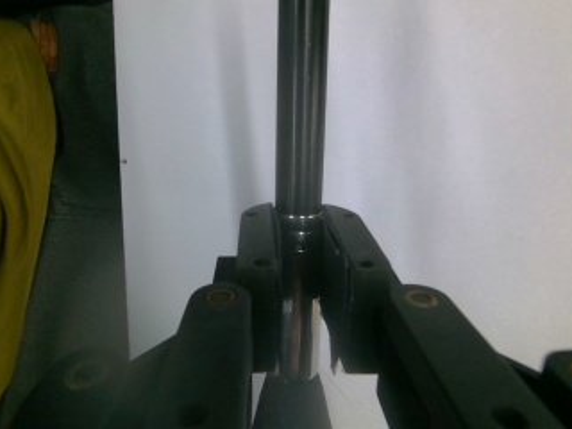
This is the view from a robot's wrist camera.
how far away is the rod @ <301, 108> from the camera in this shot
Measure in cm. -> approx. 8 cm
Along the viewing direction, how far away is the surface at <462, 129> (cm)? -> approx. 18 cm
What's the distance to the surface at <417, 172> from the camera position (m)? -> approx. 0.18 m
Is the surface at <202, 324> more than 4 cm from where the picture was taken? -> yes
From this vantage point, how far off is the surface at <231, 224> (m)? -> approx. 0.18 m
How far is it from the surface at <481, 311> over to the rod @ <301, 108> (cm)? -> approx. 14 cm
